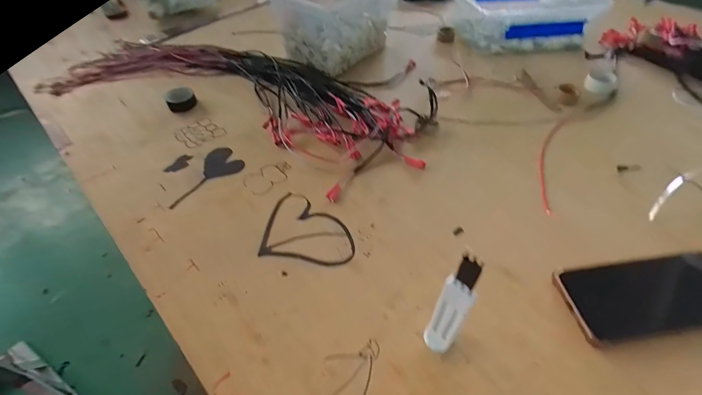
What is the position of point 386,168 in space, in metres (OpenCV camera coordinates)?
(0.048, -0.040, 0.468)

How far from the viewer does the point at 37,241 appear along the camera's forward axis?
1354 millimetres

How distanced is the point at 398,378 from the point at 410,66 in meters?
0.524

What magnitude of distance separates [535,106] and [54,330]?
4.677 ft

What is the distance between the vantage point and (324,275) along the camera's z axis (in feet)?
1.188

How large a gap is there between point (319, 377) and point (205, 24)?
2.490 ft

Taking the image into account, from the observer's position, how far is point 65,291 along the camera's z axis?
44.86 inches

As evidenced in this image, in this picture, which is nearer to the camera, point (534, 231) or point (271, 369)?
point (271, 369)

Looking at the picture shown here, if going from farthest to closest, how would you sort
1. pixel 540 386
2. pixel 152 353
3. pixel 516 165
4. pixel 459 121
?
pixel 152 353 → pixel 459 121 → pixel 516 165 → pixel 540 386

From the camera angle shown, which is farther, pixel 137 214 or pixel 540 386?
pixel 137 214

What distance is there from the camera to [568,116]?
52.0cm

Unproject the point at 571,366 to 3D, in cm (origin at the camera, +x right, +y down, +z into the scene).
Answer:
(19.1, 14.7, 29.9)

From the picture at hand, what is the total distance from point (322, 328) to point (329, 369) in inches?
1.43

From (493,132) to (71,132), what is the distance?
0.640 metres

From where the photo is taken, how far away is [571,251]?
38.3 centimetres

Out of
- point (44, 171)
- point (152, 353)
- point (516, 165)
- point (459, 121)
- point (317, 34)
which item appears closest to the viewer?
point (516, 165)

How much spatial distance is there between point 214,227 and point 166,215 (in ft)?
0.195

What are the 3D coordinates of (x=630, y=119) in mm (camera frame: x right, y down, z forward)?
(415, -117, 511)

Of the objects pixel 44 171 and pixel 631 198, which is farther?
pixel 44 171

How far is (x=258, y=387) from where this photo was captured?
0.292 meters

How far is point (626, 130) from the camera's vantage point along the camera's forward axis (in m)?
0.493

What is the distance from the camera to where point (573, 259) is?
0.376 meters

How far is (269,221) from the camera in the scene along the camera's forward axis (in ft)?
1.353
